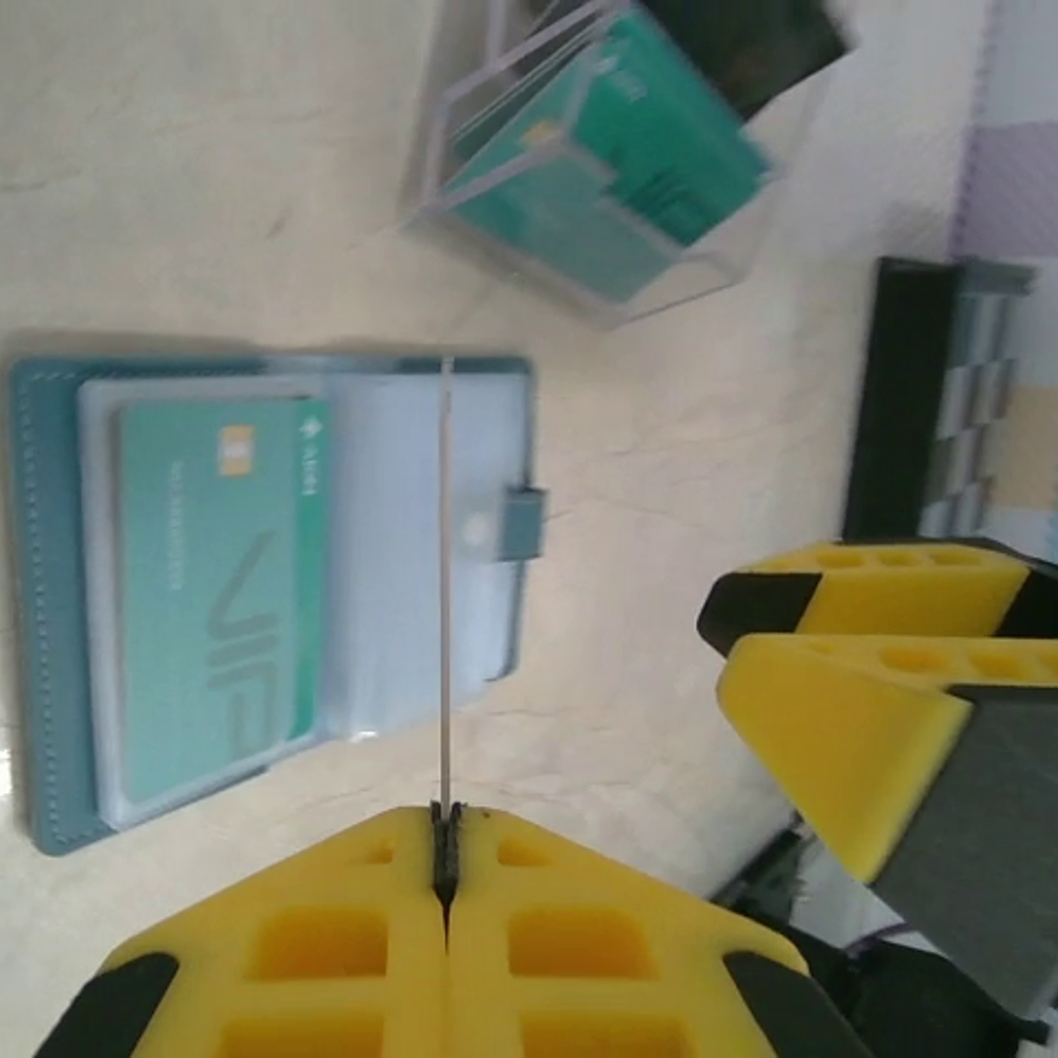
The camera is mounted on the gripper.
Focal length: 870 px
**Question:** Figure out the length of the teal-green card at x=221, y=497.
[A] 86 millimeters [B] 42 millimeters [C] 124 millimeters [D] 60 millimeters
**Answer:** A

